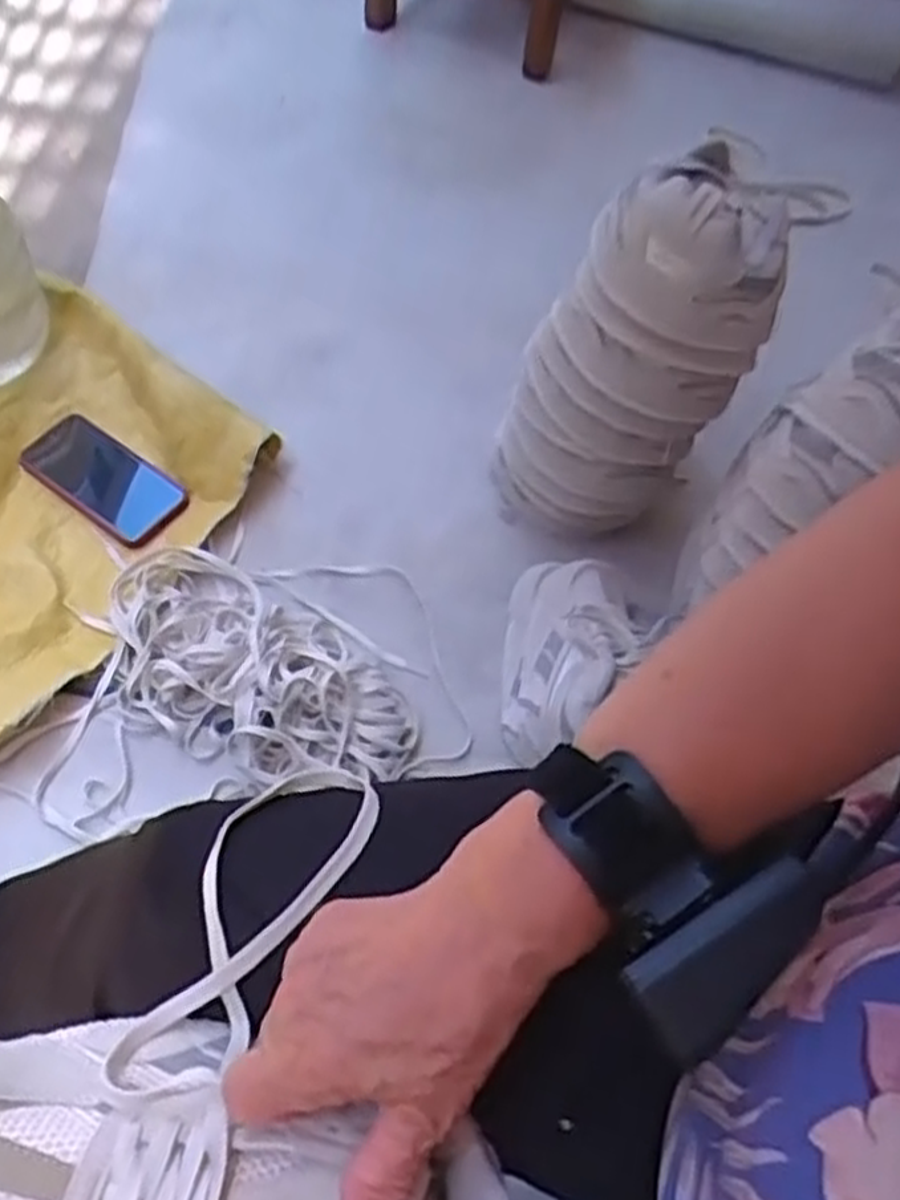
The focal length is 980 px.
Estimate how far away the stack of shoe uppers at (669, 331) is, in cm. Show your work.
Opposite edges: (749, 142), (519, 513)
Actual span ≈ 36.5 cm
Span in pixels = √((749 - 519)² + (513 - 142)²) = 437 px
Distance from the camera = focal length × actual span / span in pixels = 980 × 36.5 / 437 = 81.9 cm
